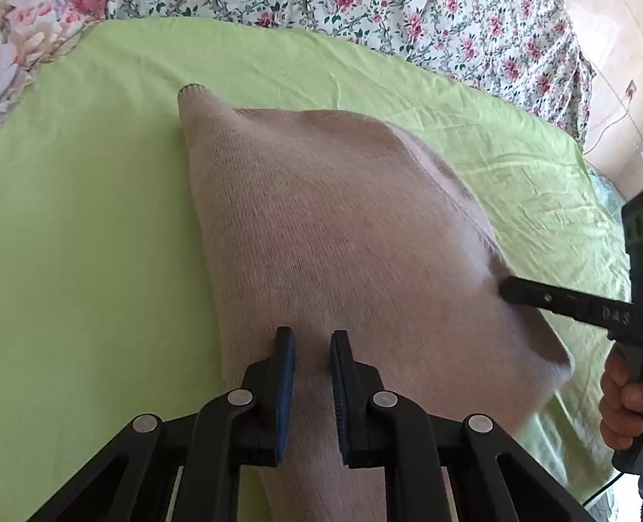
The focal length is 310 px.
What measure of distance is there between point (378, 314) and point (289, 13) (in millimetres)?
483

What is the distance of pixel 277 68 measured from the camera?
1.149 ft

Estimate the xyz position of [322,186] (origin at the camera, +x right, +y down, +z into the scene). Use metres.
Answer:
(0.000, -0.042, 0.173)

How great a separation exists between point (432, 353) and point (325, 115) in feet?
0.716

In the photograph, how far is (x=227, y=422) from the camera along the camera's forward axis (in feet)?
0.217

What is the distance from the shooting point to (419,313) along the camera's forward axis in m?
0.156

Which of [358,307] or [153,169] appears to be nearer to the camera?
[358,307]

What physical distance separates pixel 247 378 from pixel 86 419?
98 mm

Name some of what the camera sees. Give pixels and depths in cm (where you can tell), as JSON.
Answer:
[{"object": "lime green sheet", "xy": [37, 272]}, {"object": "pale pink knitted garment", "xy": [342, 242], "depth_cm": 15.5}]

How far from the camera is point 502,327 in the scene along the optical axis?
0.611ft

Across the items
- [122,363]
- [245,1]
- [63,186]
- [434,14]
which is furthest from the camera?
[434,14]

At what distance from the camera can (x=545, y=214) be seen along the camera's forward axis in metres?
0.394

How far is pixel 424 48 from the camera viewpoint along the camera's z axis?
1.509 feet

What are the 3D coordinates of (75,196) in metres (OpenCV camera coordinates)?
(-0.179, -0.047, 0.174)

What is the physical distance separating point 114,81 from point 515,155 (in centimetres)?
63.0

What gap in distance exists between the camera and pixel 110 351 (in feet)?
0.424

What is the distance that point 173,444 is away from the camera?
63 mm
